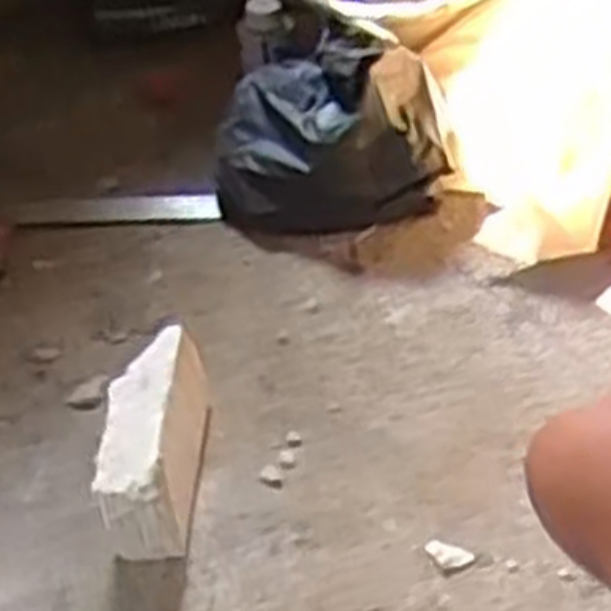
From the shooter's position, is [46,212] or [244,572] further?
[46,212]

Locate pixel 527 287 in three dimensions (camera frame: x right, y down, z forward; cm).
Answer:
(21.2, -1.7, 111.6)

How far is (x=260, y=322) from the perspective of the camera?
1127mm

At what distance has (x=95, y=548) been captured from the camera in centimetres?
93.5

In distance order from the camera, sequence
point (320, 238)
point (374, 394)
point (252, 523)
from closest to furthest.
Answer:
point (252, 523)
point (374, 394)
point (320, 238)

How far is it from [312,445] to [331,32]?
1.435ft

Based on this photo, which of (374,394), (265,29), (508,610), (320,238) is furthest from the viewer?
(265,29)

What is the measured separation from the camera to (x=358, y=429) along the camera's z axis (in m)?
1.012

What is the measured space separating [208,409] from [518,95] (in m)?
0.499

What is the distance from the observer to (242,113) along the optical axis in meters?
1.257

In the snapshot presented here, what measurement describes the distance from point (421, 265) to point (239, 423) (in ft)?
0.913

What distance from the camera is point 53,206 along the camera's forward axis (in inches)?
51.64

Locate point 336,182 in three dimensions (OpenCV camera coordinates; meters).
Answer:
(0.031, -0.123, 1.192)

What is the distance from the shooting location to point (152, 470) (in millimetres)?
888

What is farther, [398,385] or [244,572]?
[398,385]

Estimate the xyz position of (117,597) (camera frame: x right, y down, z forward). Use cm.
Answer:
(-14.3, 22.2, 90.1)

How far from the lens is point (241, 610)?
0.880 m

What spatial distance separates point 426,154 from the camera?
3.909ft

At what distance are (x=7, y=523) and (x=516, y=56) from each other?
722 millimetres

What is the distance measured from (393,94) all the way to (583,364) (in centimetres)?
32.8

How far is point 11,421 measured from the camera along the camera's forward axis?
1071 mm

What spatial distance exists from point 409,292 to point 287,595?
1.198 ft
